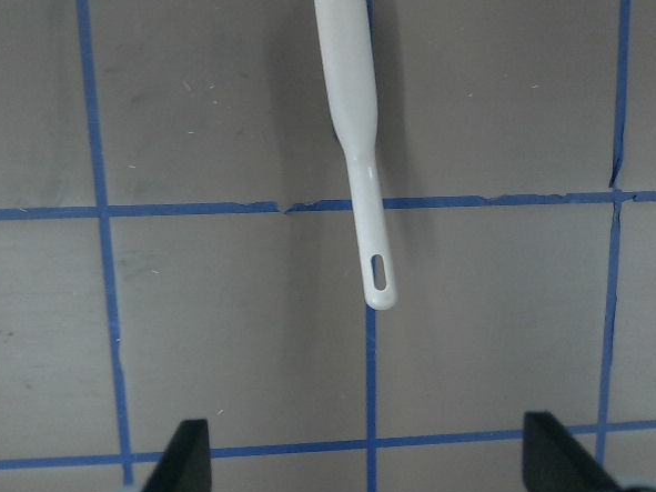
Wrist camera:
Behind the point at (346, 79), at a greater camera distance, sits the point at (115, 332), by 7.5 centimetres.
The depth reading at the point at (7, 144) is 43.5 centimetres.
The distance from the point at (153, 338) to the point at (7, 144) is 20.9 centimetres.
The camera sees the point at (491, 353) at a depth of 50.6 centimetres.
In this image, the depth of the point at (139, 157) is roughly 44.6 centimetres.
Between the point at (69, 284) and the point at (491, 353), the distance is 40.0 centimetres.
